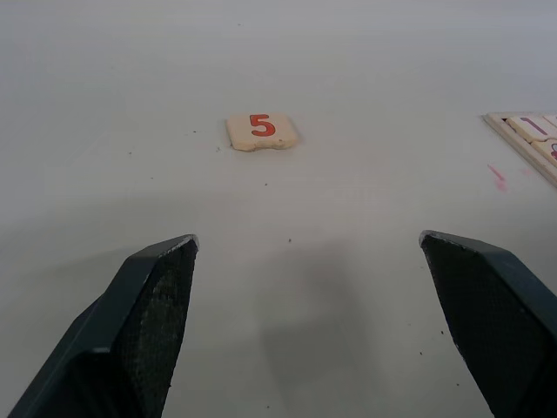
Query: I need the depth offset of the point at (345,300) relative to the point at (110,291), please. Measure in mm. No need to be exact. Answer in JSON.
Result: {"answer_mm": 67}
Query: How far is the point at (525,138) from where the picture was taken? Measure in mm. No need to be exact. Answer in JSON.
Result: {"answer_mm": 233}
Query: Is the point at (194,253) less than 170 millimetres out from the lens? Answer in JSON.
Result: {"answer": true}
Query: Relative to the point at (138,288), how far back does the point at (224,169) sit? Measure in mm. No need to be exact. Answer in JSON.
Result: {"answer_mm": 104}
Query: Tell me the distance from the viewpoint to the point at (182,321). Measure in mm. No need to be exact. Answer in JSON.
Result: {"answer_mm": 86}
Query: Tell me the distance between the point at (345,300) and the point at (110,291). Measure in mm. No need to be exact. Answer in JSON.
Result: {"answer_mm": 90}
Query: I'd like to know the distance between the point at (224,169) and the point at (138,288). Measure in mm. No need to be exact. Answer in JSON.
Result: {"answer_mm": 109}
